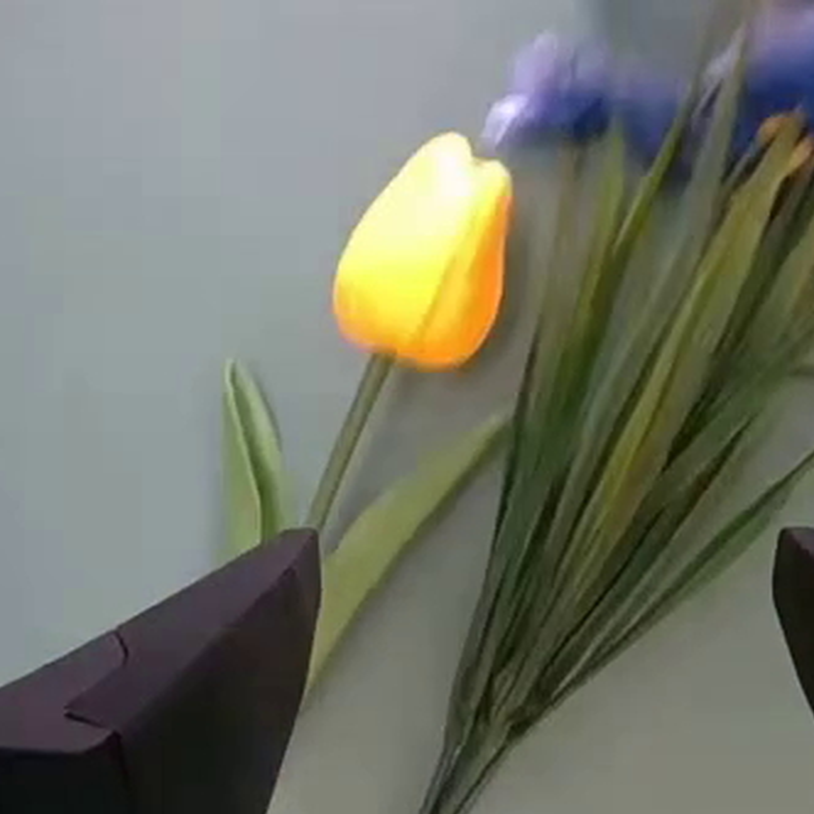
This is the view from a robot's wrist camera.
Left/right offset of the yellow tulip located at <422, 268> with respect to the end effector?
0.9 in to the left or so.
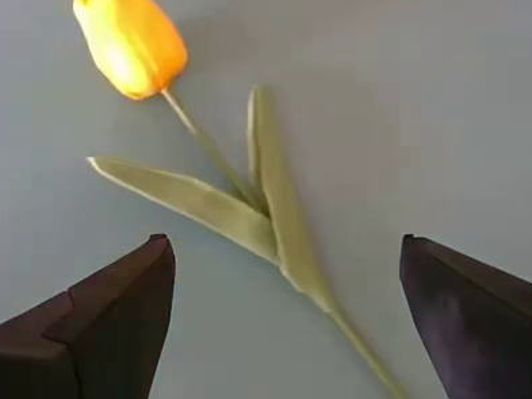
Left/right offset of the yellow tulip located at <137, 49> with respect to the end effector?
2.1 in to the left or so.
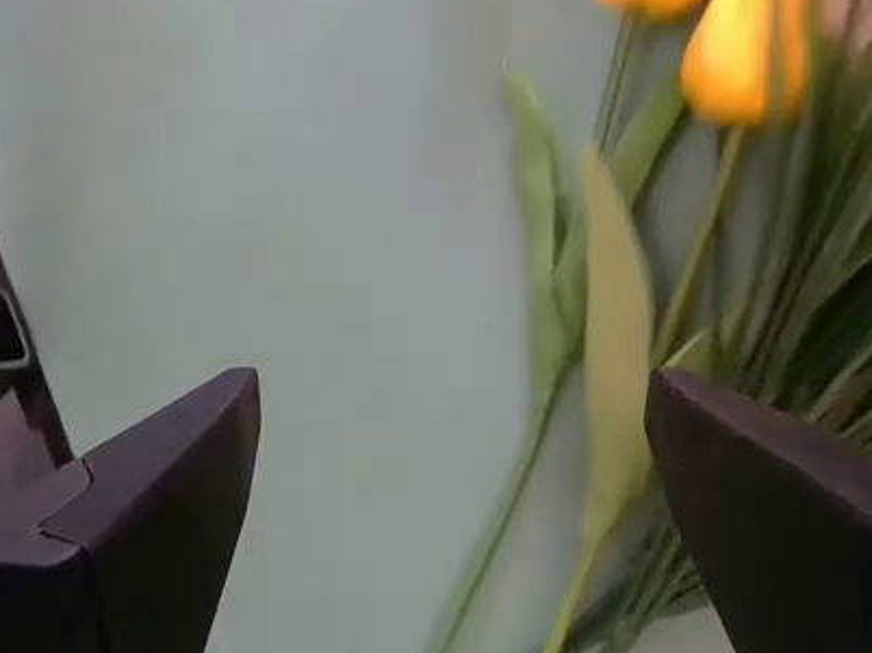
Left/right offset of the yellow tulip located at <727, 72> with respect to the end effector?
2.7 in to the right or so.
